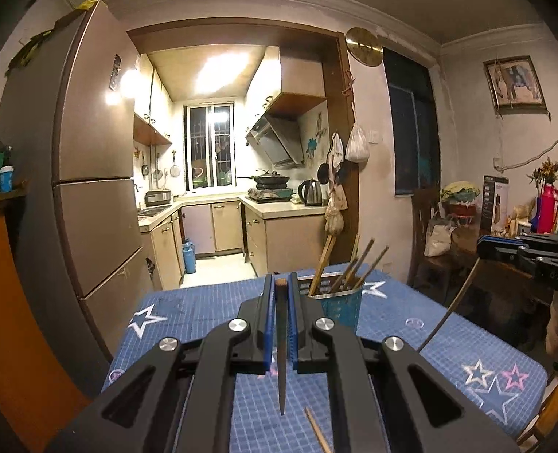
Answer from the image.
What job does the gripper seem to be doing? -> It seems to be moving wooden sticks into or out of a container on the table.
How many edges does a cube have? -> Twelve.
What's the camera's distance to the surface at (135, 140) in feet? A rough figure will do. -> That's 7 ft.
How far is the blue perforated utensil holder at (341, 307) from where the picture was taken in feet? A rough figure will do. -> About 1 ft from the camera.
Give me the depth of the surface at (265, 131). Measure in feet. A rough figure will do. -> About 8 ft from the camera.
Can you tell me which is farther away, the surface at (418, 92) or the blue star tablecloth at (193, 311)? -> The surface at (418, 92), I'd say.
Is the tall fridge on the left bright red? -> No, it's grey.
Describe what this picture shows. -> A dark gripper reaches over a table with a blue star-patterned cover, where a blue-green container holds several sticks, with a kitchen and a large fridge behind it.
